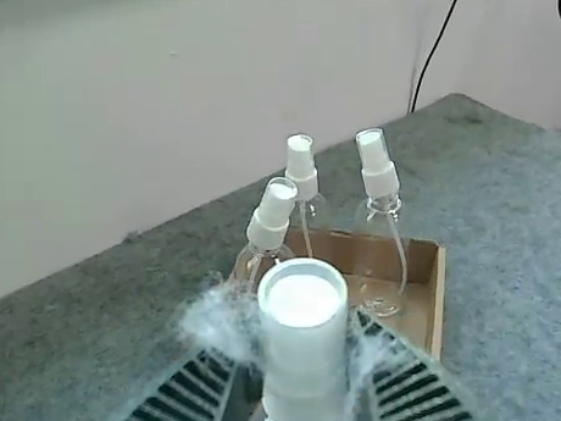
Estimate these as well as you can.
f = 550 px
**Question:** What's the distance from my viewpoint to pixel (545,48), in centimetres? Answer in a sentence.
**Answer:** Looking through the camera, pixel (545,48) is about 79.0 cm away.

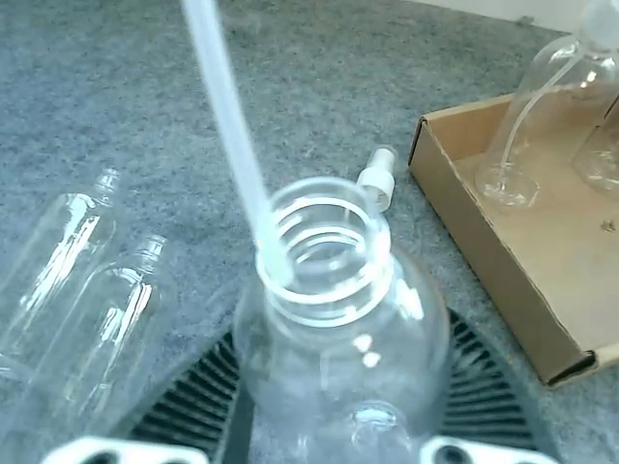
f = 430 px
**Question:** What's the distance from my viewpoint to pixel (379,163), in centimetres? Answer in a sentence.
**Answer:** Looking through the camera, pixel (379,163) is about 26.3 cm away.

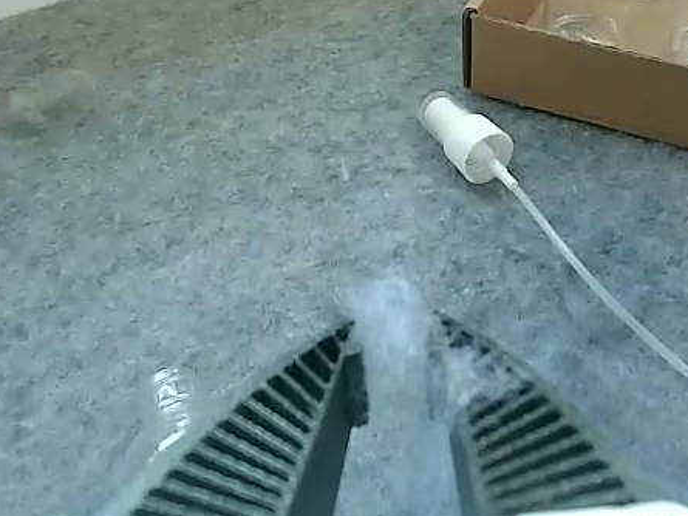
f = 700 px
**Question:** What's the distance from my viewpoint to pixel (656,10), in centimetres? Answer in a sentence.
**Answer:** Looking through the camera, pixel (656,10) is about 33.6 cm away.

